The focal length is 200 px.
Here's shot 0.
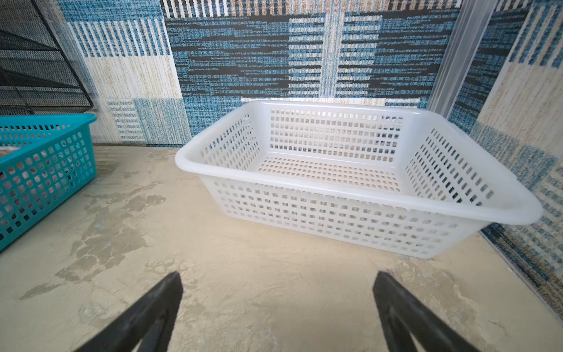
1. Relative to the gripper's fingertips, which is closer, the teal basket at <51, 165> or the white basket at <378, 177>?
white basket
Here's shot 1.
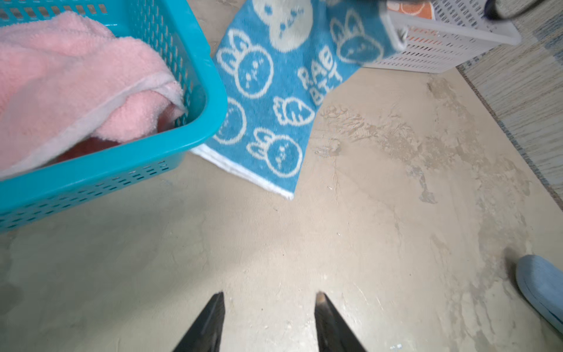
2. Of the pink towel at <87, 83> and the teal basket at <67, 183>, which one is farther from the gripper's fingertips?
pink towel
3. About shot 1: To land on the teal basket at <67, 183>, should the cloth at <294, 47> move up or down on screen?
down
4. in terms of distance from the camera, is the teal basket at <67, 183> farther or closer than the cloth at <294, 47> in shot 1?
closer
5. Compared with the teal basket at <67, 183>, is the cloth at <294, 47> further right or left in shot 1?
right
